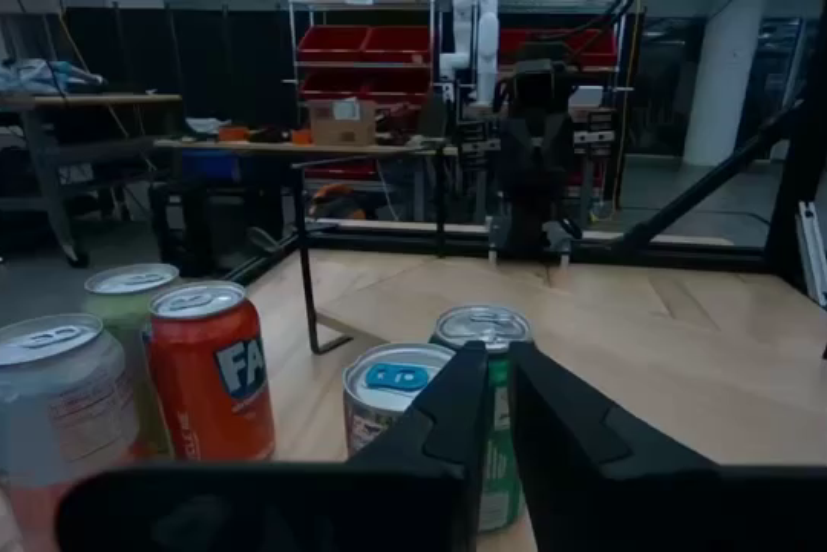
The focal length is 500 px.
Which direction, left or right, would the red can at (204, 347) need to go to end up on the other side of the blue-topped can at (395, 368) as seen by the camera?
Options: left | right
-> right
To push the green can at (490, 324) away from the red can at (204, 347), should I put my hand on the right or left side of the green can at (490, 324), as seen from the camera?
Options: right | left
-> left
